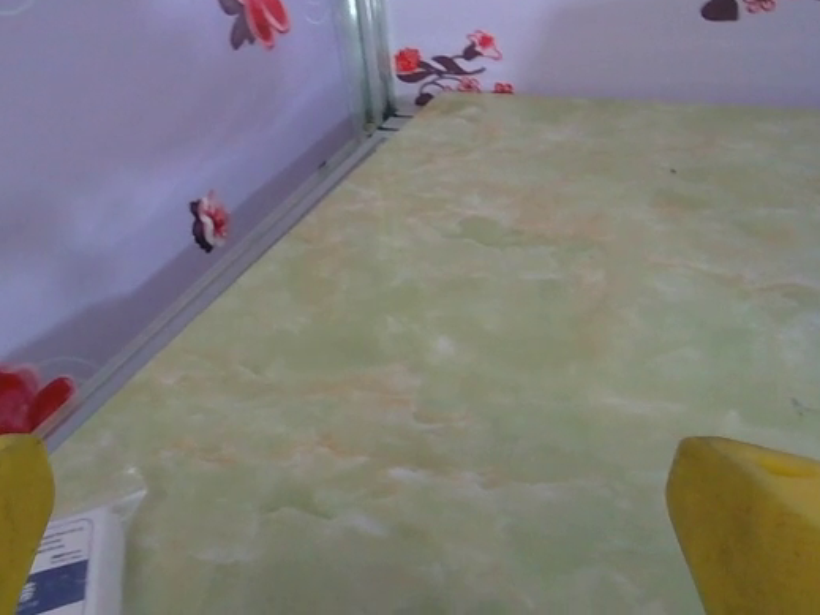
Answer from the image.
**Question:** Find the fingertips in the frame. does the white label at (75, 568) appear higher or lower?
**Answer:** lower

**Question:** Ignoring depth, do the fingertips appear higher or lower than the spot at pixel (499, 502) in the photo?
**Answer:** higher

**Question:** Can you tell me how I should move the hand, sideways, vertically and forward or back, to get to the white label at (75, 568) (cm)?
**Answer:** 8.9 left; 11.5 down; 4.8 forward

